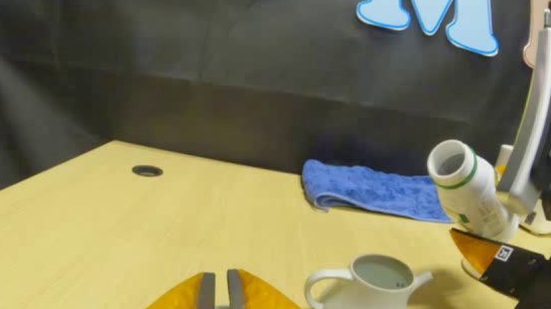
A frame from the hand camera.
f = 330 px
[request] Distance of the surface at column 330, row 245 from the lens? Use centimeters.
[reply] 42.9
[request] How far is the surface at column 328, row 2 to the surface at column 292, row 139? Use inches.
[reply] 13.9
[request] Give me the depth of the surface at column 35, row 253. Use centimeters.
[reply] 23.9
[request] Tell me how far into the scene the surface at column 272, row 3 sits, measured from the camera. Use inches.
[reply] 24.1
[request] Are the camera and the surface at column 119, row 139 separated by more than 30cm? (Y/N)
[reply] Y.
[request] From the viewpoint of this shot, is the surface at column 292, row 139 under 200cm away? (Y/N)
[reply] Y.
